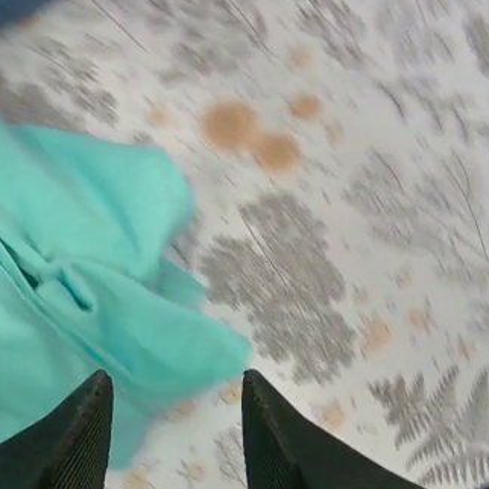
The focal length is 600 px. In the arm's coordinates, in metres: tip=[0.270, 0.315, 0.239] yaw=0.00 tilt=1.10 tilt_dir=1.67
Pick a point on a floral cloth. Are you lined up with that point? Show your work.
Floral cloth: at (412, 123)
Where the gripper would land if it went straight down: (258, 414)
Error right in the picture: about 0.108 m
Error up in the picture: about 0.190 m
Picture right, in the arm's axes = (cos(yaw), sin(yaw)) = (cos(0.00), sin(0.00)) = (1.000, 0.000)
Picture up, in the arm's axes = (-sin(yaw), cos(yaw)) = (0.000, 1.000)
Move = error right * picture right + error up * picture up = 0.108 * (1.000, 0.000) + 0.190 * (0.000, 1.000) = (0.108, 0.190) m
New position = tip + move = (0.270, 0.315) + (0.108, 0.190) = (0.378, 0.505) m
Length of the move = sqrt(0.108^2 + 0.190^2) = 0.219 m
Lined up (within 0.02 m)? 0.219 >= 0.02, so no
